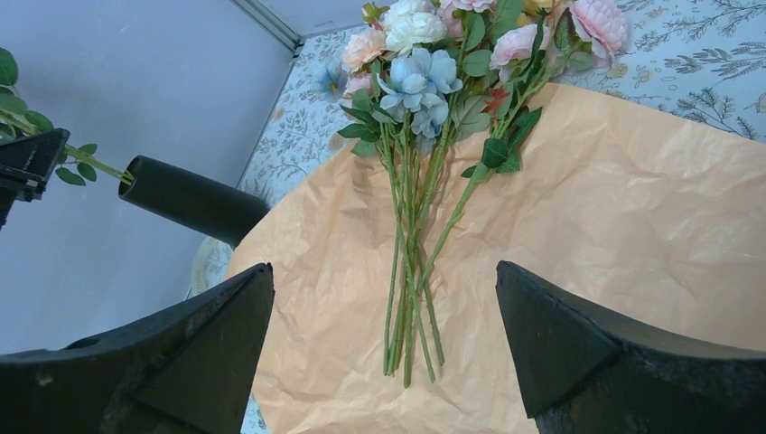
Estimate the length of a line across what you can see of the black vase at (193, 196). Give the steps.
True size ~ 8.1 cm
Endpoints: (183, 224), (202, 177)
Apparent size = sqrt((202 - 183)**2 + (224 - 177)**2) = 51 px
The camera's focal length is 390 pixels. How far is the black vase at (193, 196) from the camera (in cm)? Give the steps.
Depth = focal length * true size / apparent size = 390 * 8.1 / 51 = 61.9 cm
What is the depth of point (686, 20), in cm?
37.8
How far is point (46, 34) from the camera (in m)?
0.619
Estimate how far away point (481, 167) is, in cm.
43.2
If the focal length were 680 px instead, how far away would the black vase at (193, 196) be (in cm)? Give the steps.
Depth = focal length * true size / apparent size = 680 * 8.1 / 51 = 108.0 cm
